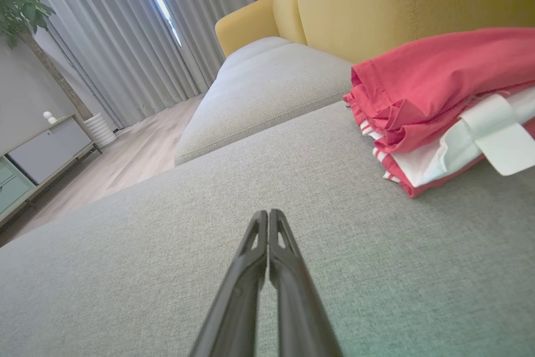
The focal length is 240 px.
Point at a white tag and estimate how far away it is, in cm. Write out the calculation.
Position in the image: (513, 151)
Edges: (476, 104), (527, 168)
Apparent span = √((527 - 476)² + (168 - 104)²) = 82 px
True span ≈ 5.1 cm
Distance from the camera = focal length × true span / apparent span = 240 × 5.1 / 82 = 14.9 cm
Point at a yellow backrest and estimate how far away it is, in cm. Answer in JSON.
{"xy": [354, 29], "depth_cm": 63.8}
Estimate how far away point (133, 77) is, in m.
3.287
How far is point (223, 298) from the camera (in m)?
0.065
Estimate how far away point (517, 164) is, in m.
0.135
